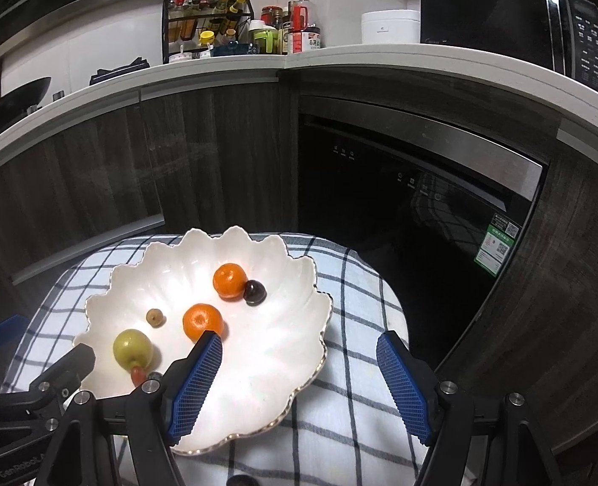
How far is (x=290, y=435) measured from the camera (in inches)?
7.42

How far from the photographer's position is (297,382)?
19.4cm

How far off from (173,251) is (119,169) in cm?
38.0

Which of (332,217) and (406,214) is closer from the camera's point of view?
(406,214)

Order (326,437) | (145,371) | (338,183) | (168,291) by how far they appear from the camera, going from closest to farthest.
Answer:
(326,437) < (145,371) < (168,291) < (338,183)

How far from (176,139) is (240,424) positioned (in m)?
0.62

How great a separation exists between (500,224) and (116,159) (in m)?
0.77

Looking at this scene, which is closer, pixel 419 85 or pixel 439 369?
pixel 419 85

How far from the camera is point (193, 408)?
72mm

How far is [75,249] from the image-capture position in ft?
1.73

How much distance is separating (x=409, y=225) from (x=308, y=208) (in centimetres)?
36.8

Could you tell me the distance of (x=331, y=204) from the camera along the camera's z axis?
25.64 inches

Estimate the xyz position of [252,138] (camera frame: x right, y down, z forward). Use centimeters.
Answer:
(-12.6, -28.5, 66.4)

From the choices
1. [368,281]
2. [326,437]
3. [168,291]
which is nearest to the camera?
[326,437]

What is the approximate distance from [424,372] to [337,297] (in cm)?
25.4

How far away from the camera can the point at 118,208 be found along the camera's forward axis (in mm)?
562

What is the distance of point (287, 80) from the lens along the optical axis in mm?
615

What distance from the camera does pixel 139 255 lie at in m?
0.41

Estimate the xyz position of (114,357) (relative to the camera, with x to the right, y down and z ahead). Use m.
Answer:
(-0.197, 0.117, 0.207)

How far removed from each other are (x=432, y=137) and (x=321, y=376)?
1.178ft

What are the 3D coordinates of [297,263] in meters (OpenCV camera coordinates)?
(-0.002, 0.023, 0.299)

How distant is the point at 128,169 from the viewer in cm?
52.9
